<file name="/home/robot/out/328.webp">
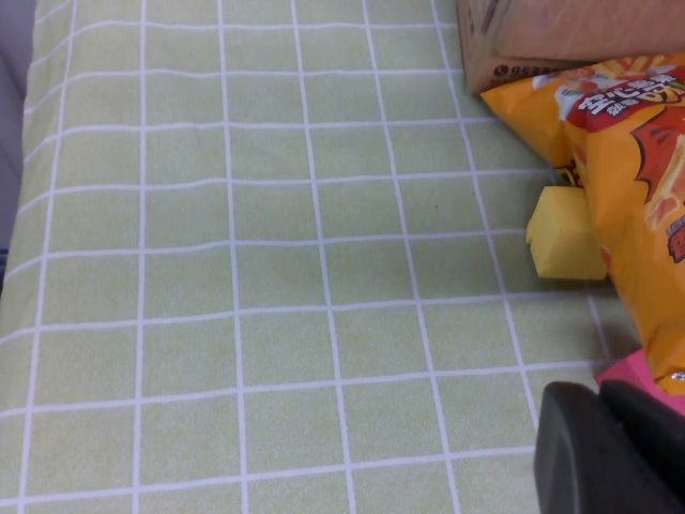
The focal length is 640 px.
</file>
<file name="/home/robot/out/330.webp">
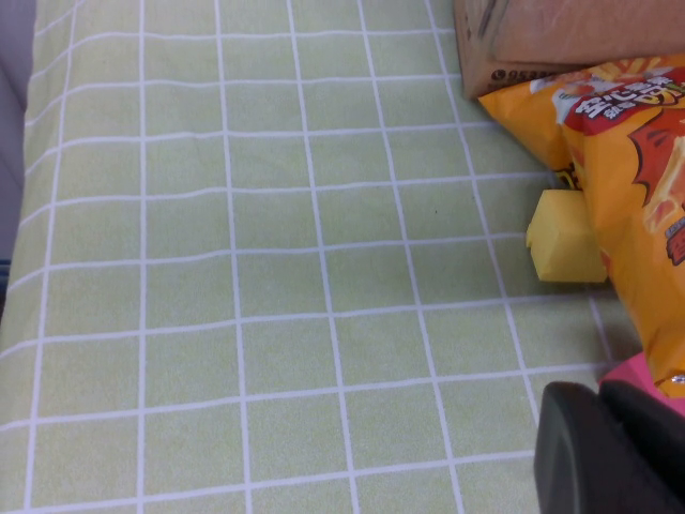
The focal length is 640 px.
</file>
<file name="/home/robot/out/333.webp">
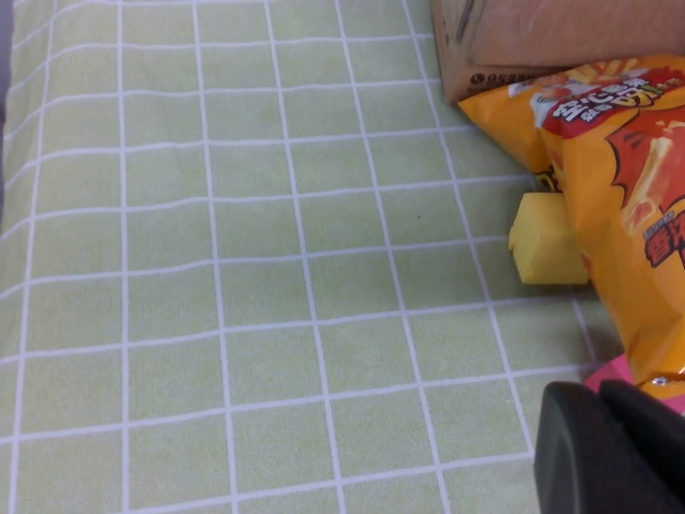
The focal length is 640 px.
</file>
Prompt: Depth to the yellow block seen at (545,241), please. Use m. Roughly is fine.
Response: 0.34 m

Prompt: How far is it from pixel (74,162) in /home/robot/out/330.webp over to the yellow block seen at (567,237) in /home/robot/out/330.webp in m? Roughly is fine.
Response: 0.28 m

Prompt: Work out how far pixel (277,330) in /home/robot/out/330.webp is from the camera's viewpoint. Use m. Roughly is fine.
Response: 0.34 m

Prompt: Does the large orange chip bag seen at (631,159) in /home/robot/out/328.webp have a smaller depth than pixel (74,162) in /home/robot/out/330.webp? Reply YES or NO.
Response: YES

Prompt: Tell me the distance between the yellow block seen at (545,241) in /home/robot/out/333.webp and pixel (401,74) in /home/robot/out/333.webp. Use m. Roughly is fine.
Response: 0.16 m

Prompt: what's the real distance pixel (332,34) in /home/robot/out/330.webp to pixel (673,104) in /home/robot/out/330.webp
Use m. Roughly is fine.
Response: 0.23 m

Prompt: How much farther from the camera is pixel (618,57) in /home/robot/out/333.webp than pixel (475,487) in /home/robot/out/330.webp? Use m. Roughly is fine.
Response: 0.06 m

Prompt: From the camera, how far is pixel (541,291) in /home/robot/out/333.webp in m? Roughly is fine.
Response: 0.37 m

